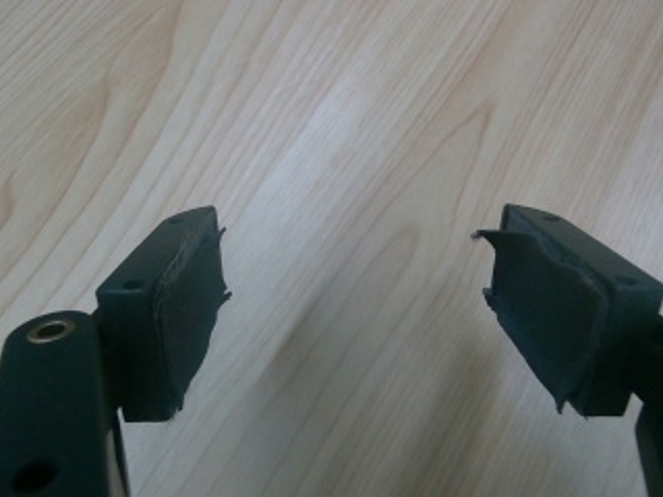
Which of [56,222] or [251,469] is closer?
[251,469]

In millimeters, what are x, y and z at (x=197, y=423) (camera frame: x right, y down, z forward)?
(-35, 46, 116)

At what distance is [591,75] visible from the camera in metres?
0.142

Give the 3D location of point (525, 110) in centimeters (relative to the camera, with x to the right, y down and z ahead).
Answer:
(6.1, -4.3, 14.0)

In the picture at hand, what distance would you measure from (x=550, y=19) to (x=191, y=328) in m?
0.154

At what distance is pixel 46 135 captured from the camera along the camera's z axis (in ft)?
0.532

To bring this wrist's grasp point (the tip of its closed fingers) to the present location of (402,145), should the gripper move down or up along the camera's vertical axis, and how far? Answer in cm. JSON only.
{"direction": "up", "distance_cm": 3.4}

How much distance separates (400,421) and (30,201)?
0.456 ft

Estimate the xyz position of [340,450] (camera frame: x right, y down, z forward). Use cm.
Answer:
(0.2, 4.9, 11.0)

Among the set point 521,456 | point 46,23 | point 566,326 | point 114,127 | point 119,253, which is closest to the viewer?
point 566,326

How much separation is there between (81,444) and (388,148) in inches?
4.52

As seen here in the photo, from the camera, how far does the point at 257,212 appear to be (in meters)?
0.138

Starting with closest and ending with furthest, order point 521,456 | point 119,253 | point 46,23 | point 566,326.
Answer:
point 566,326, point 521,456, point 119,253, point 46,23

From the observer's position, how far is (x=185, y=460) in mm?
113

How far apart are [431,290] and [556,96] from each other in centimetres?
7.6

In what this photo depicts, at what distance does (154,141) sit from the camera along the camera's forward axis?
0.154 metres

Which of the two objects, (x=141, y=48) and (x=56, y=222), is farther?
(x=141, y=48)

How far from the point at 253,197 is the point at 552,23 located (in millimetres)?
117

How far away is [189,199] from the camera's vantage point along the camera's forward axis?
14.3 cm

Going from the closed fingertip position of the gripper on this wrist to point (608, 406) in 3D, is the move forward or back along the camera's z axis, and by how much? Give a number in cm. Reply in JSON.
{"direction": "back", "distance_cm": 3.7}

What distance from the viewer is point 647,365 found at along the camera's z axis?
6.9cm

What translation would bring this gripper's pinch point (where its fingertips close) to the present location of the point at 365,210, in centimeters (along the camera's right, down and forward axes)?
(0.1, -1.3, 2.2)

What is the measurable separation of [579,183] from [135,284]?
0.119m

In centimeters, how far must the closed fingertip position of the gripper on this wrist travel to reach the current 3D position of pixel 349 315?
2.0

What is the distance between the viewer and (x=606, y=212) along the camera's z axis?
0.124 meters

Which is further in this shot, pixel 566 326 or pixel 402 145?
pixel 402 145

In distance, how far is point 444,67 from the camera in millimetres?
151
